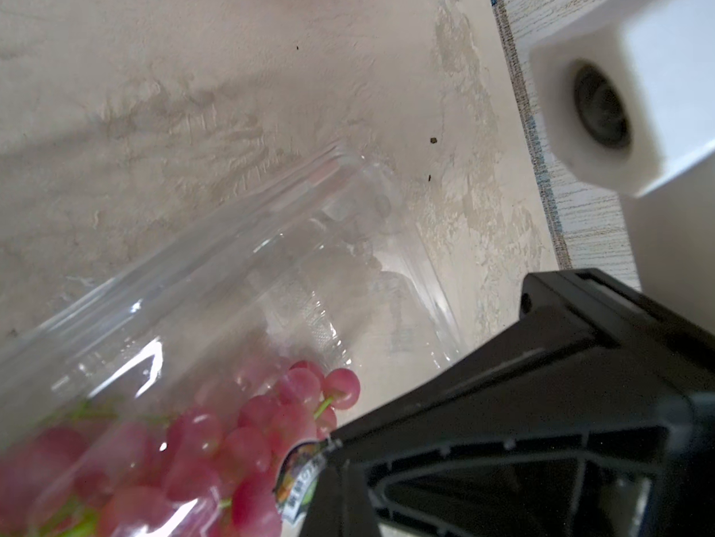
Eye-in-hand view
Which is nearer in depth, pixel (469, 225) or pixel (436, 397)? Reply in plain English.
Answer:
Going with pixel (436, 397).
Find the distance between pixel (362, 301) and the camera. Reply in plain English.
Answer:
About 23 centimeters.
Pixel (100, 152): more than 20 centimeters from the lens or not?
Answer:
no
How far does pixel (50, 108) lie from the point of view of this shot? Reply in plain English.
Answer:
Close to 13 centimeters.
